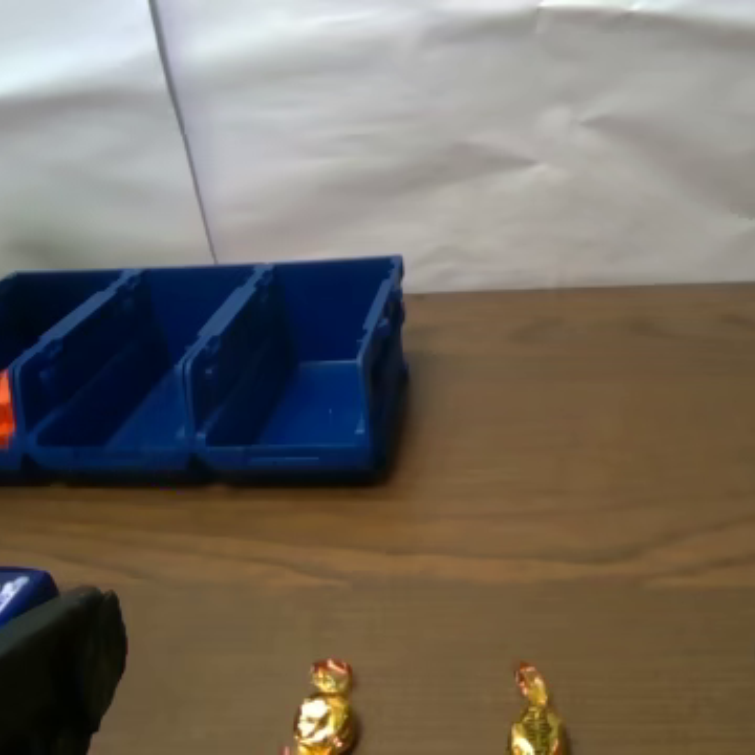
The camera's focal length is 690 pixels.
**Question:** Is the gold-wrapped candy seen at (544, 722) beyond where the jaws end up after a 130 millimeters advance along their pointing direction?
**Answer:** No.

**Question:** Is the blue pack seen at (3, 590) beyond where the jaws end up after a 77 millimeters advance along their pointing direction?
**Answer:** Yes.

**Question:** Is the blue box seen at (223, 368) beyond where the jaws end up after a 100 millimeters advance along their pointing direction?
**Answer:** Yes.

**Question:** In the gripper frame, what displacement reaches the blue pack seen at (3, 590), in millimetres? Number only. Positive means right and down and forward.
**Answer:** (-200, 148, 144)

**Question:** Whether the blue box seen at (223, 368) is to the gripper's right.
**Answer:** No.

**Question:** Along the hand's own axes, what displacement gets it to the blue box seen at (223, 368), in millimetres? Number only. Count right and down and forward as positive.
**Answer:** (-131, 99, 264)

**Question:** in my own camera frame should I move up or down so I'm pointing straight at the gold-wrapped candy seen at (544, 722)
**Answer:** down

